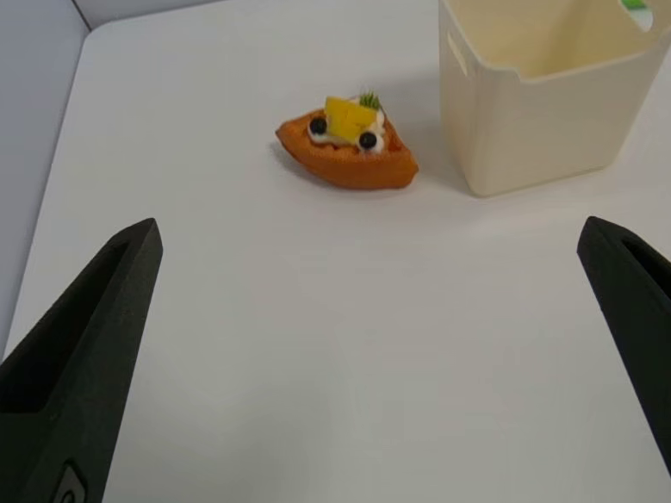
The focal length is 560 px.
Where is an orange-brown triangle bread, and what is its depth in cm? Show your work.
Location: (351, 168)
Edge pixels: (280, 141), (414, 159)
Apparent size = √((414 − 280)² + (159 − 141)²) = 135 px
Actual size ≈ 10.4 cm
Depth = focal length × actual size / apparent size = 560 × 10.4 / 135 = 43.1 cm
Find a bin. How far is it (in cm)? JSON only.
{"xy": [551, 60], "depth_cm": 42.2}
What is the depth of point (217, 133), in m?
0.486
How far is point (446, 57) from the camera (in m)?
0.371
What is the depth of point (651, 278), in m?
0.098
